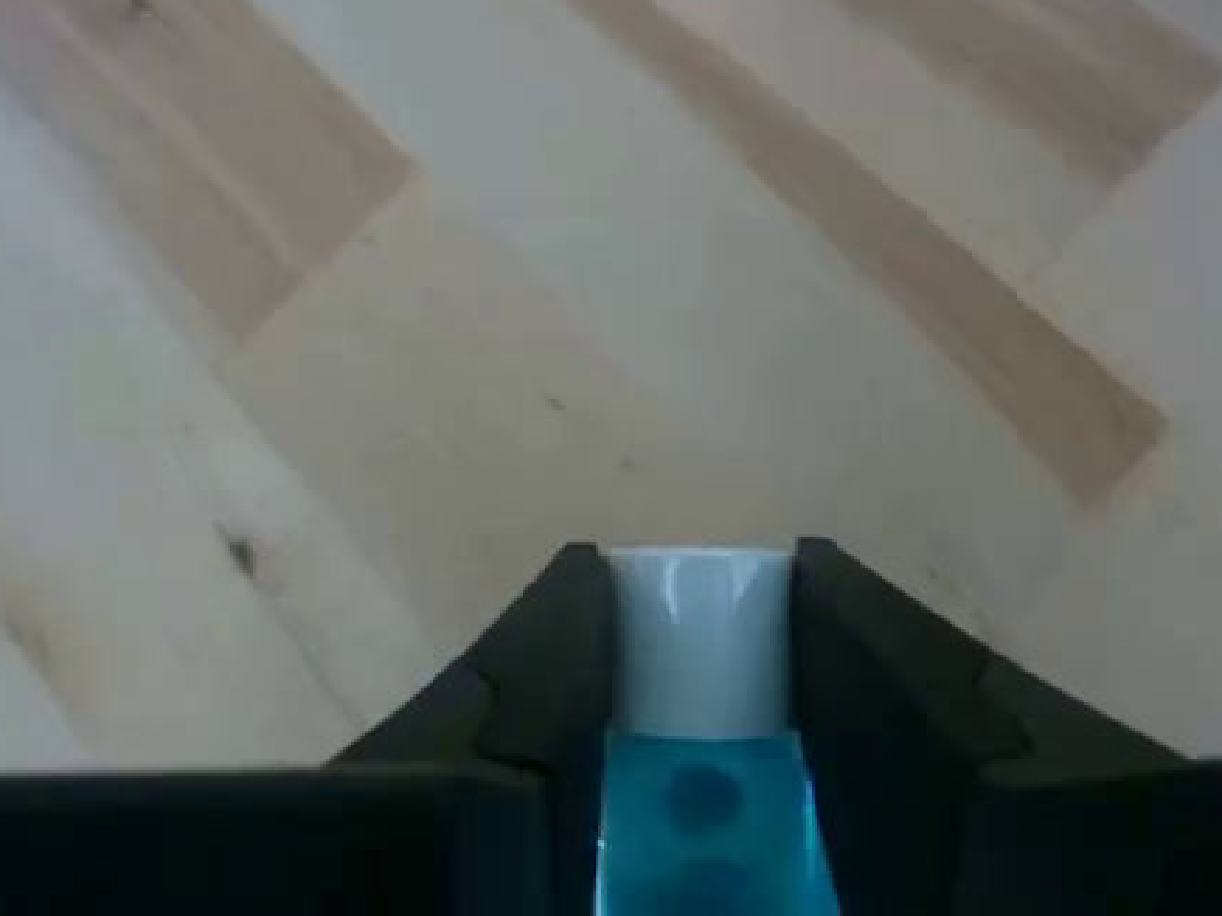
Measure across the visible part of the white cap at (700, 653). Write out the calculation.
Actual size ≈ 1.9 cm
Edges: (700, 549), (700, 737)
Apparent size = 737 - 549 = 188 px
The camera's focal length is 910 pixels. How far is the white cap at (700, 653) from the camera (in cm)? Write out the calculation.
Distance = focal length * actual size / apparent size = 910 * 1.9 / 188 = 9.2 cm
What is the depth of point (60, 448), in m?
0.134
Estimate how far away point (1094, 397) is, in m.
0.116
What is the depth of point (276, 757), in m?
0.120
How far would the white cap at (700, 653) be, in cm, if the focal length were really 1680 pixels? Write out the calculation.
Distance = focal length * actual size / apparent size = 1680 * 1.9 / 188 = 17.0 cm
